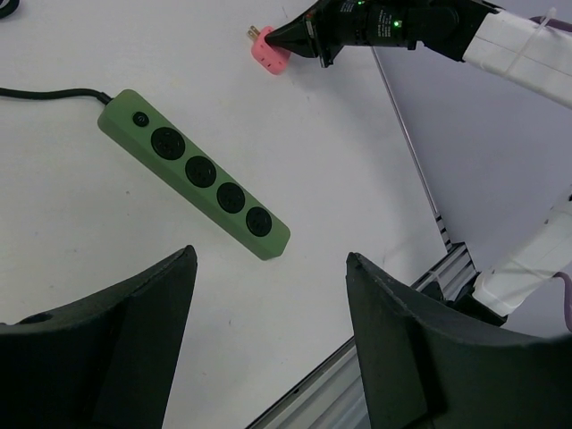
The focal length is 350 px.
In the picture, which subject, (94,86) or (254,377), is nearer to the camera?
(94,86)

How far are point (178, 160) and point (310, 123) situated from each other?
26.5cm

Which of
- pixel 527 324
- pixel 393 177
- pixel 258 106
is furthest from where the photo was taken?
pixel 527 324

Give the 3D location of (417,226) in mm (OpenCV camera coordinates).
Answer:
(269, 20, 706)

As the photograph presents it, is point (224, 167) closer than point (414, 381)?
No

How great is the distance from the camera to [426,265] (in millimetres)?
694

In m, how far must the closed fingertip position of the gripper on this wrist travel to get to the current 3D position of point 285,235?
0.291

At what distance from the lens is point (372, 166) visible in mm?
652

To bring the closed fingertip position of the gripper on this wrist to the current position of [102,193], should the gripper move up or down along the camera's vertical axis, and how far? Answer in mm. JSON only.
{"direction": "up", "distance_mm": 41}

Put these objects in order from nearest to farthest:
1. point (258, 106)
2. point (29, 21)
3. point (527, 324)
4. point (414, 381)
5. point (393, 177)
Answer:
point (414, 381), point (29, 21), point (258, 106), point (393, 177), point (527, 324)

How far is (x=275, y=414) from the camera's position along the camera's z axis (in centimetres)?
40.5

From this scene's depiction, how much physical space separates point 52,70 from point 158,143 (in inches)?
4.77

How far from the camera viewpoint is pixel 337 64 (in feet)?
2.166

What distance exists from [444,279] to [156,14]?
687 mm

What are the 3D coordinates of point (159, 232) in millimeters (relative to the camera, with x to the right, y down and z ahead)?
(-133, 17, 370)

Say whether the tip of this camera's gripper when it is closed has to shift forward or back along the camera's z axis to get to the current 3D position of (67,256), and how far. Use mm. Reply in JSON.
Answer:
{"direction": "forward", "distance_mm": 162}

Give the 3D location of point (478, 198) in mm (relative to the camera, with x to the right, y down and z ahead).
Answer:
(426, -39, 763)

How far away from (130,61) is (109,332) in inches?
15.75

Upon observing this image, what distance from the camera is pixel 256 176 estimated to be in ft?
1.544

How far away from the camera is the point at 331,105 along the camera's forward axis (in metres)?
0.615

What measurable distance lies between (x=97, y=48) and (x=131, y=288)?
0.376 meters

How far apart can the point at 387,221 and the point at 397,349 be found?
1.913 feet

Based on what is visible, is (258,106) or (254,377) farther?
(258,106)

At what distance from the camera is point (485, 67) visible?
1.261ft

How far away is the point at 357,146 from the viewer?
0.636m

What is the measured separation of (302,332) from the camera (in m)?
0.459

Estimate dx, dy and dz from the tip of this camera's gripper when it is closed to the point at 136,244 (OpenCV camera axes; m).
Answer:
(-0.144, 0.010, 0.203)
